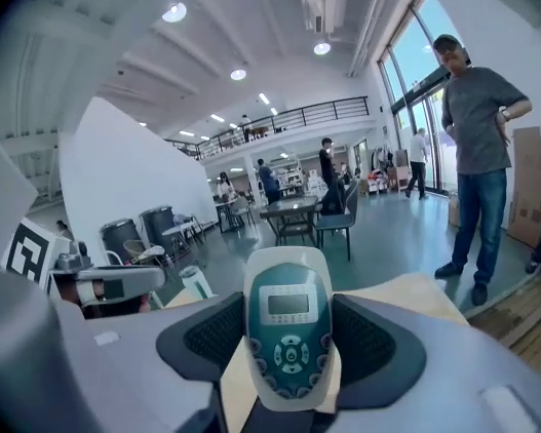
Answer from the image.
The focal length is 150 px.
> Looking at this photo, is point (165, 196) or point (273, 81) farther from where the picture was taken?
point (273, 81)
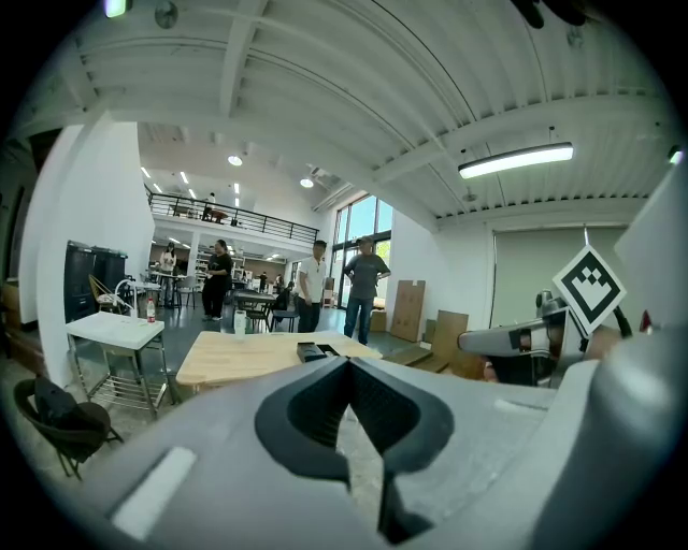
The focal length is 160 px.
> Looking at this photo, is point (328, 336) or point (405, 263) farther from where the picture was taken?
point (405, 263)
